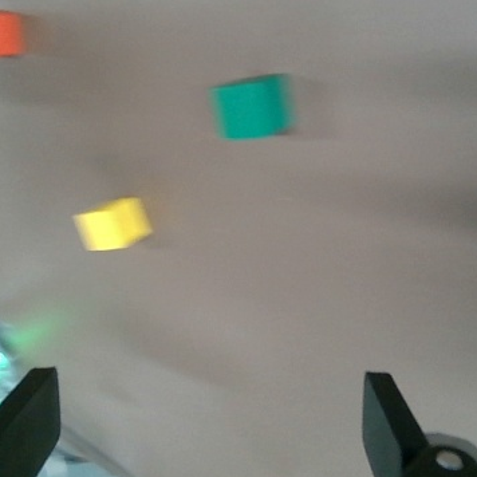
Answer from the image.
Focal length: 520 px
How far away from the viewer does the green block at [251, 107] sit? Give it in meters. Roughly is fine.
0.46
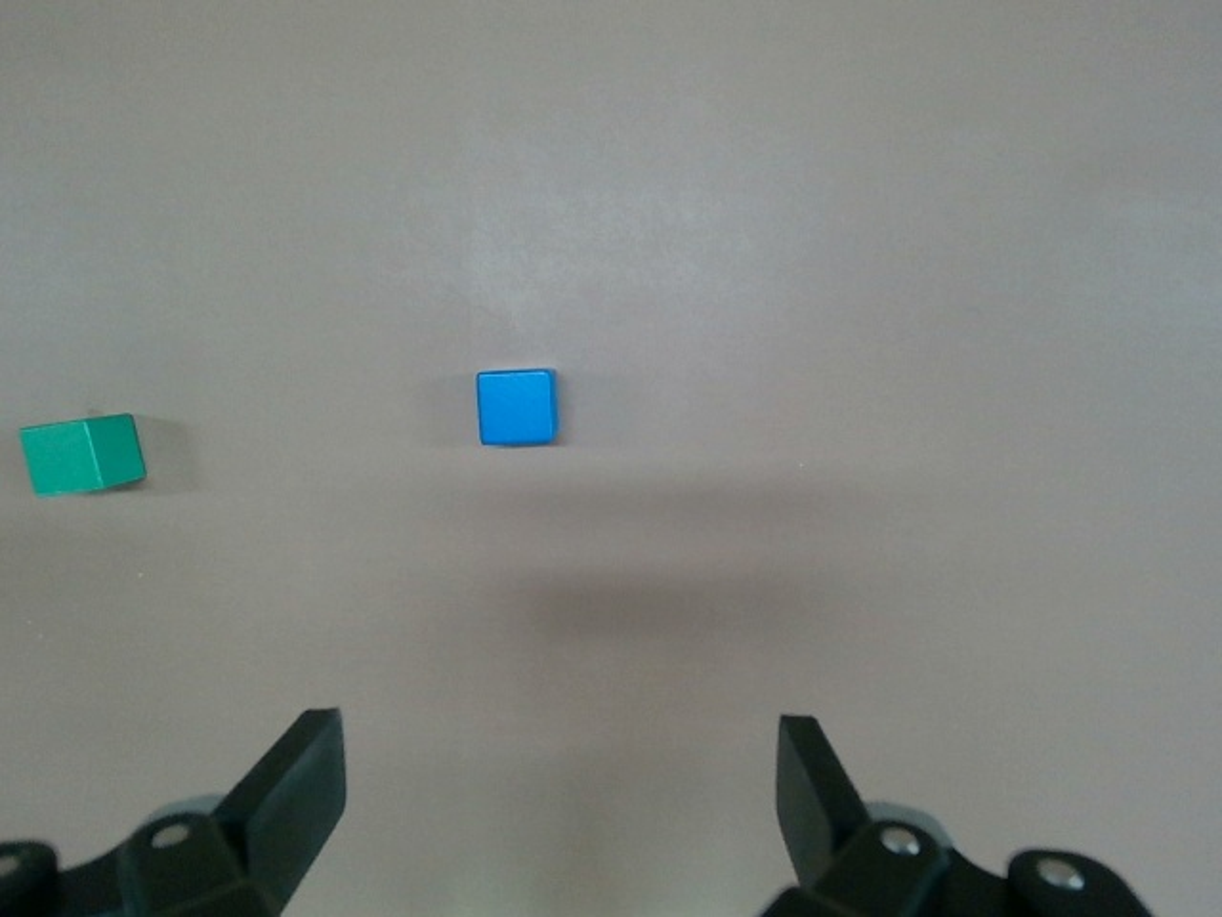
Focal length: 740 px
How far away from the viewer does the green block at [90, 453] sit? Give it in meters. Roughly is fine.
0.51
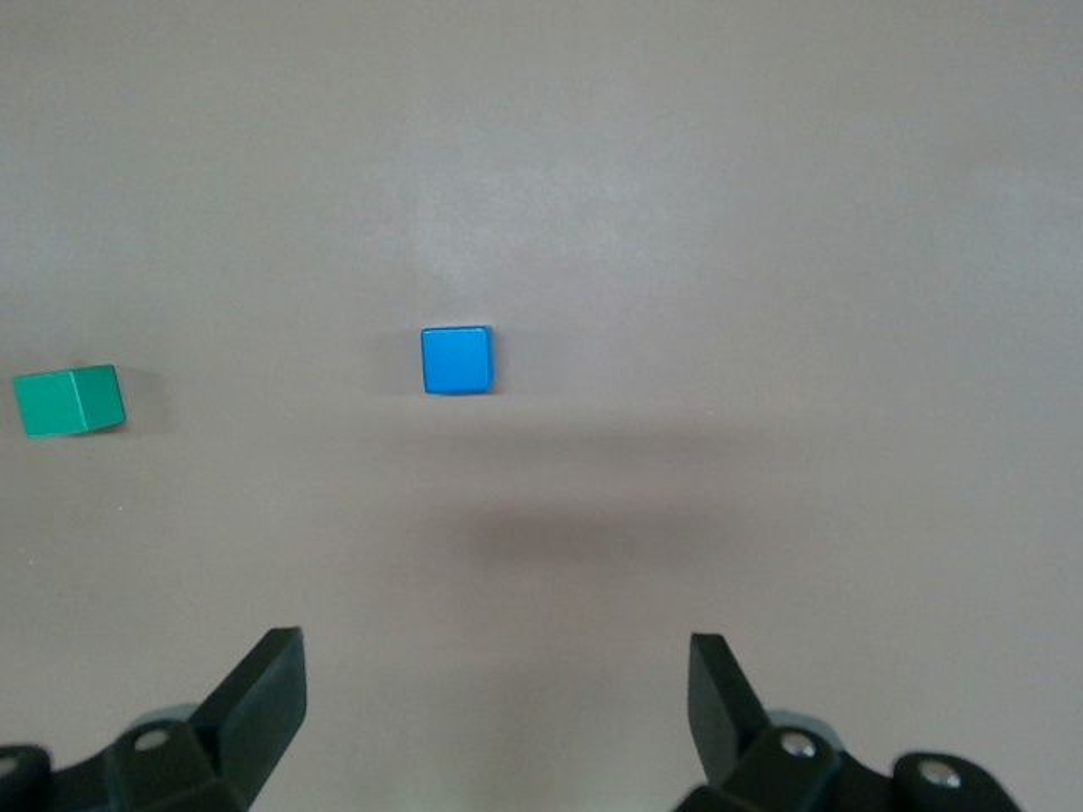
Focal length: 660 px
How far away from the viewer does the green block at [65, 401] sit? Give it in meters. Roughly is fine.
0.51
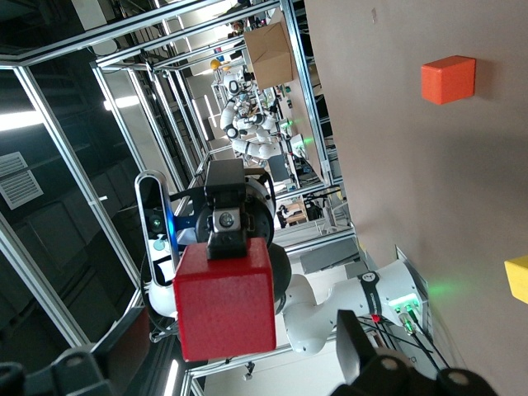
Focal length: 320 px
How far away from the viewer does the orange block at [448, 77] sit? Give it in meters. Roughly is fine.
0.43
